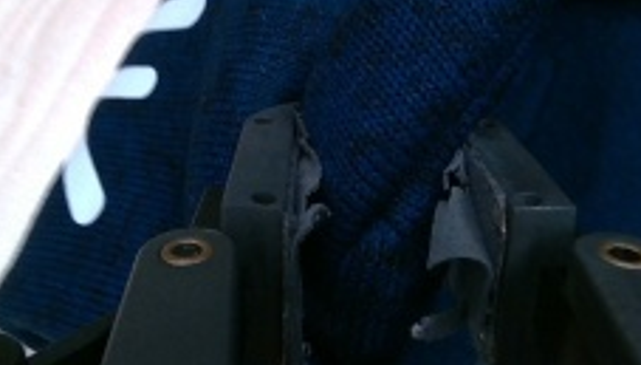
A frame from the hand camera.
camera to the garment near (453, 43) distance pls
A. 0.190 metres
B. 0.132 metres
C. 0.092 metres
C
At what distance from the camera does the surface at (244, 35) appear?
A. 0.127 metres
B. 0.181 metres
A
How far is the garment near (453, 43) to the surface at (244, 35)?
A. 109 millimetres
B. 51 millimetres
B
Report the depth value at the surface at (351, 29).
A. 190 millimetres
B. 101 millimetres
B
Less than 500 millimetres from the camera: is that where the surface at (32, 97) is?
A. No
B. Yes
B
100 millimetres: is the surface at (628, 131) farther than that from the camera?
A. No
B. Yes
B
